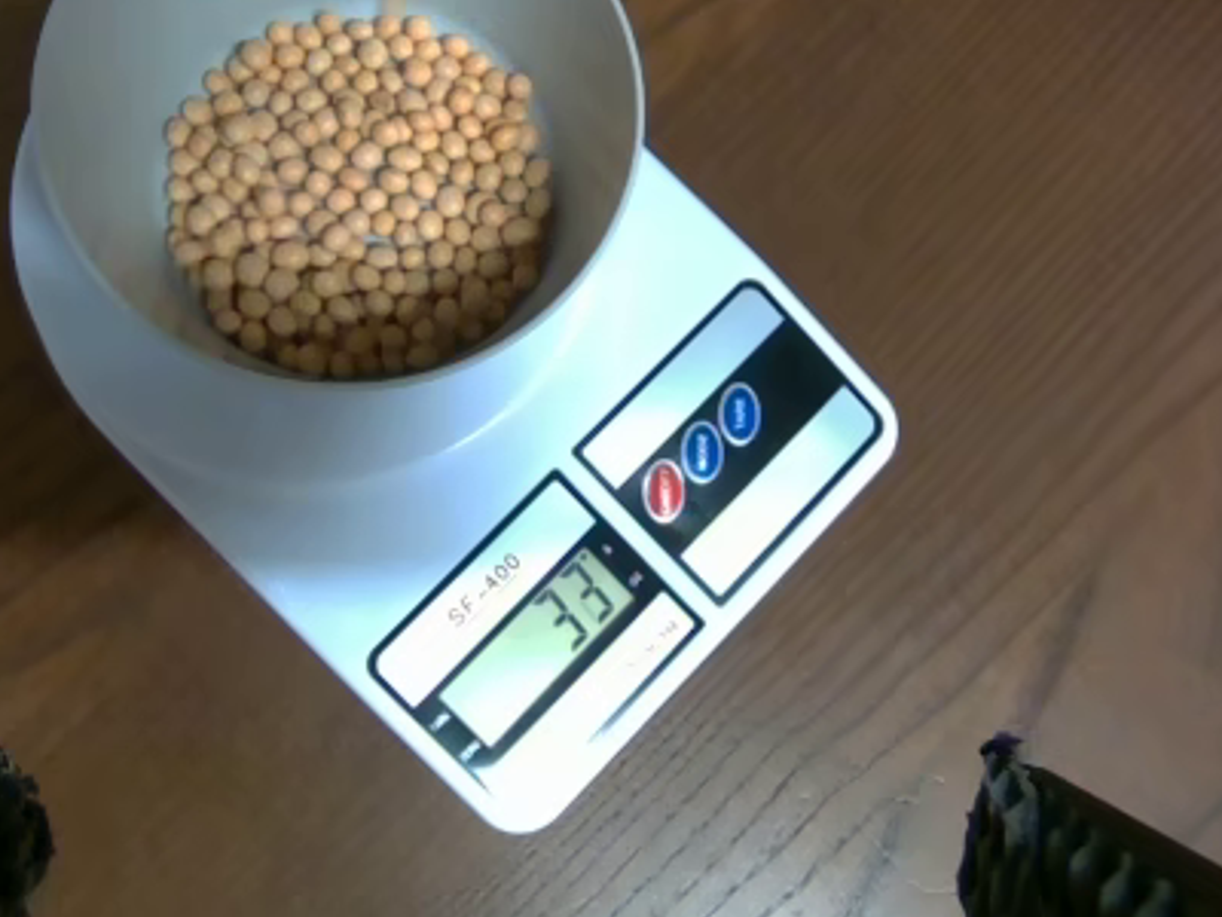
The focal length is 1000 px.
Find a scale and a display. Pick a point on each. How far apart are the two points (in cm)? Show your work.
Scale: pixel (514, 524), depth ≈ 24.8 cm
Display: pixel (575, 606), depth ≈ 24.9 cm
Gap in the image plane ≈ 2.6 cm
Depth gap = 24.9 − 24.8 = 0.1 cm
Distance = √(gap in the image plane² + depth gap²) = √(2.6² + 0.1²) = 2.6 cm
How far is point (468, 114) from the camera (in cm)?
23.7
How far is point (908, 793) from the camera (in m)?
0.26
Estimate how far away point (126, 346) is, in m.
0.20
